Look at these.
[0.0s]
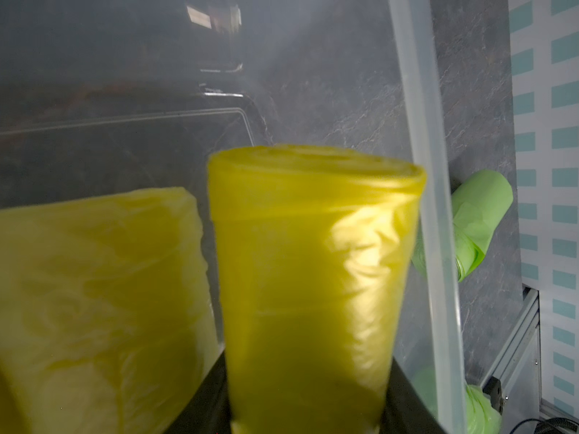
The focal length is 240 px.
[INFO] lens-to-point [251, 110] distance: 0.142 m.
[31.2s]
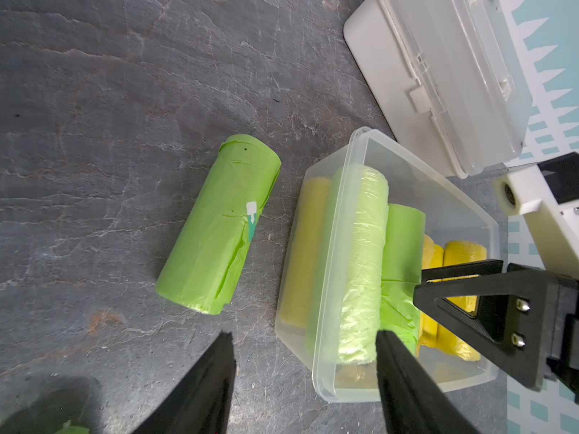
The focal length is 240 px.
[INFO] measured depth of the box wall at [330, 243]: 0.173 m.
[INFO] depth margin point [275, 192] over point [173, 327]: 0.055 m.
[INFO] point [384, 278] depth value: 0.205 m.
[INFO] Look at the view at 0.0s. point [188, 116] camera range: 0.127 m.
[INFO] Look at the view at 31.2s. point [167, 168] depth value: 0.199 m.
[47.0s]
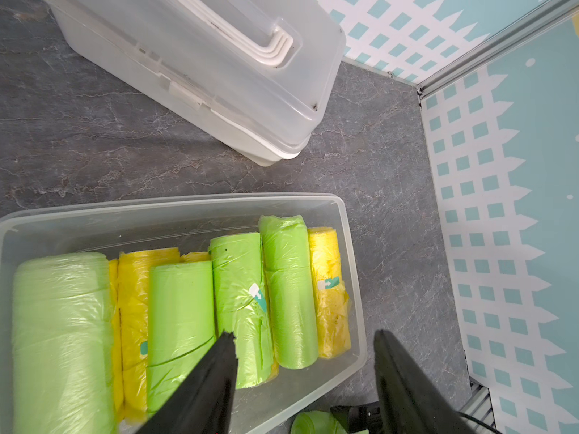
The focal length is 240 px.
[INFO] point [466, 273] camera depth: 0.596 m.
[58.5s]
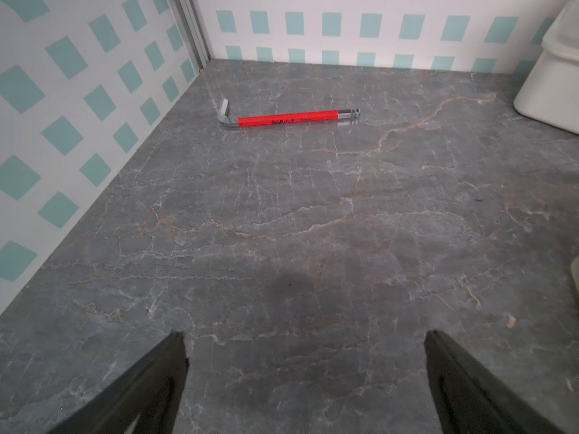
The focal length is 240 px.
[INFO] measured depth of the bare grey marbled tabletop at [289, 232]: 0.222 m.
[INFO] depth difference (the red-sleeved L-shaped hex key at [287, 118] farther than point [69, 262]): 0.071 m.
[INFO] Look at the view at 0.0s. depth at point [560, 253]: 0.406 m.
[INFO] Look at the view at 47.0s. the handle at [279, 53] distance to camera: 0.229 m.
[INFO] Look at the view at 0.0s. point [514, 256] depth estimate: 0.380 m.
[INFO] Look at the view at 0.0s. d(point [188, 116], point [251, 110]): 0.035 m.
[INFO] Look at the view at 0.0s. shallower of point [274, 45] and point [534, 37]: Point [274, 45].
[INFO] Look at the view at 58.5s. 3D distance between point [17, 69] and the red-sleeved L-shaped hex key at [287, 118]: 0.253 m.
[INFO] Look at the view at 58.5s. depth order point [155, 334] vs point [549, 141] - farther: Point [549, 141].
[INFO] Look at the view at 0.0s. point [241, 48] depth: 0.135 m.
